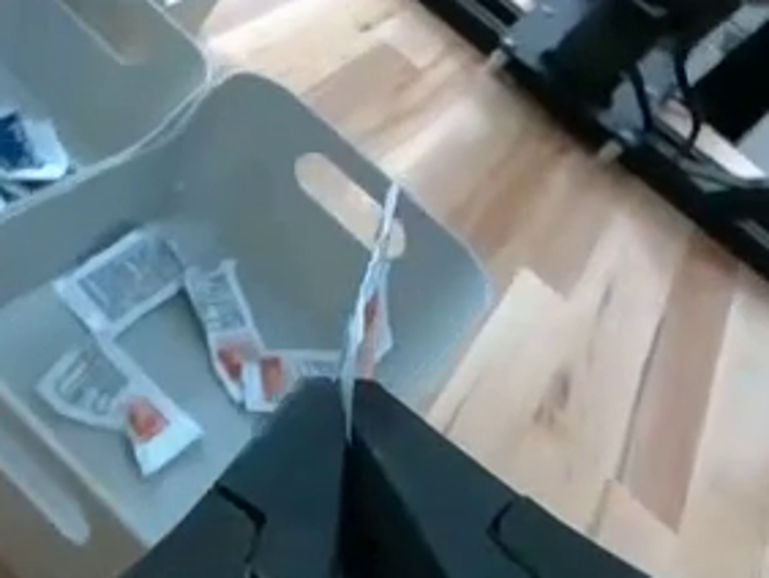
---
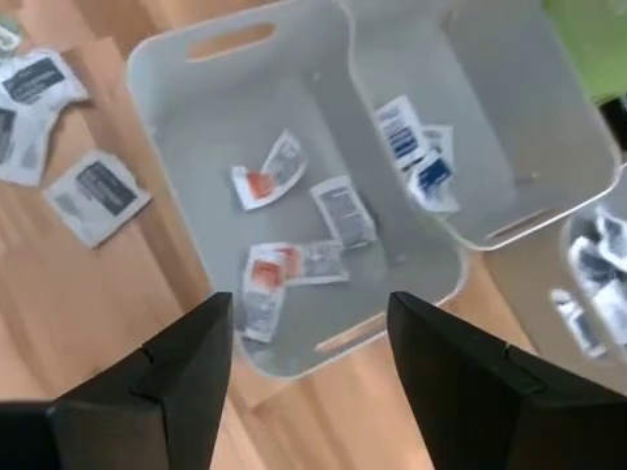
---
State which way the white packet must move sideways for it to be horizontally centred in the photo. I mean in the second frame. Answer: right
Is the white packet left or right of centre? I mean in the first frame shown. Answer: left
